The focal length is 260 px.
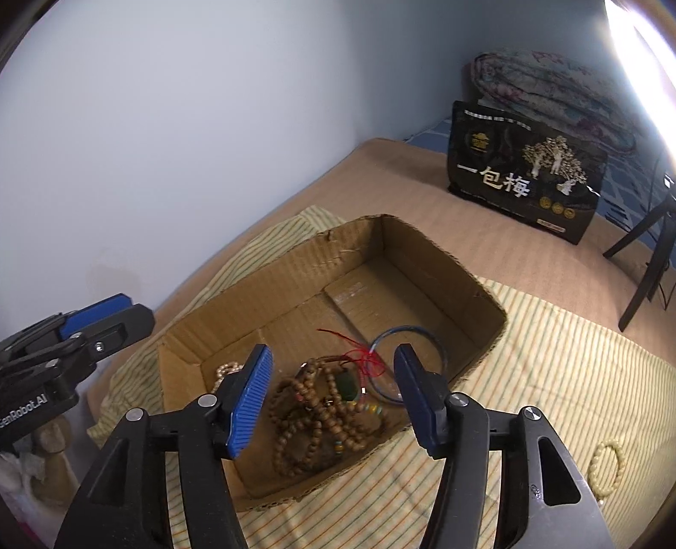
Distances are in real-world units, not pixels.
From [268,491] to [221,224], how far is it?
1.153 feet

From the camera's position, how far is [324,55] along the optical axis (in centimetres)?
34.0

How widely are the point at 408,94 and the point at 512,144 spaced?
40.7cm

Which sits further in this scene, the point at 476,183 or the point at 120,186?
the point at 476,183

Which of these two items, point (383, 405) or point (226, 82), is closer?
point (383, 405)

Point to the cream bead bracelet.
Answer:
(609, 466)

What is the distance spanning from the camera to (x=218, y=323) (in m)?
0.230

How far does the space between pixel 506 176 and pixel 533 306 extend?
184mm

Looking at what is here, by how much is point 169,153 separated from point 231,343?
25.1cm

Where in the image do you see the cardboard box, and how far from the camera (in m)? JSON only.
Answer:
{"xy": [424, 257], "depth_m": 0.231}

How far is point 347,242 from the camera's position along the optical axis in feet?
0.862

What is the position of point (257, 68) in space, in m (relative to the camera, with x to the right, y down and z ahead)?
(-0.114, -0.301, 0.281)

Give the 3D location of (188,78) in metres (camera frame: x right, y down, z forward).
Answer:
(-0.188, -0.251, 0.223)

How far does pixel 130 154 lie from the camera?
0.219 meters

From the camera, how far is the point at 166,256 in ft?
1.036

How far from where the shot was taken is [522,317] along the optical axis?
0.706ft

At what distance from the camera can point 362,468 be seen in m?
0.161

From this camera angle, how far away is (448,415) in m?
0.067

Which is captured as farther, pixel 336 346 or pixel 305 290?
pixel 305 290
